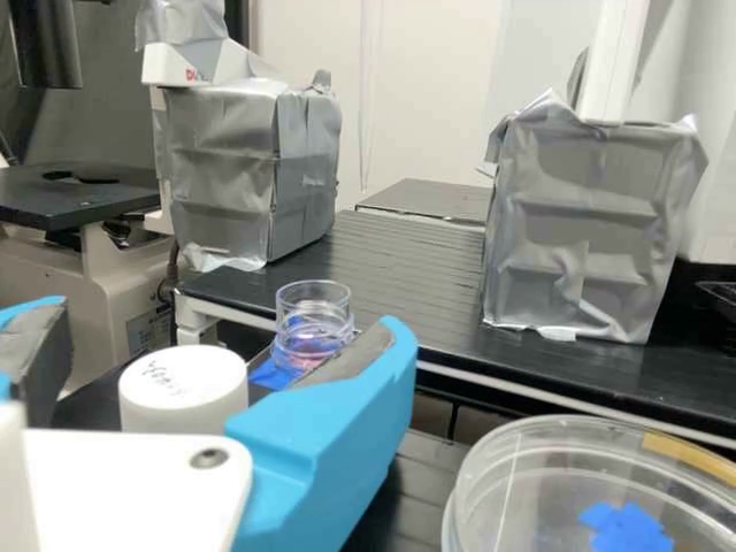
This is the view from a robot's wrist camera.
Q: How far off is pixel [100, 307] from whoever took this picture? Use a full sentence.
A: Along the camera's viewing axis, pixel [100, 307] is 40.5 centimetres out.
Q: How far off is pixel [510, 349] from whoever took this picture? Use a full sentence.
A: Along the camera's viewing axis, pixel [510, 349] is 25.6 centimetres out.
Q: How far off is pixel [63, 46] from whoever took this picture? Use a full sentence.
A: Along the camera's viewing axis, pixel [63, 46] is 41.3 centimetres out.
Q: How far off is pixel [562, 29] from whoever took this picture? Use a full sentence.
A: Along the camera's viewing axis, pixel [562, 29] is 44.4 centimetres out.
Q: How far off is pixel [128, 125] from whoever took this picture? Use a full sentence.
A: Along the camera's viewing axis, pixel [128, 125] is 124.3 centimetres out.
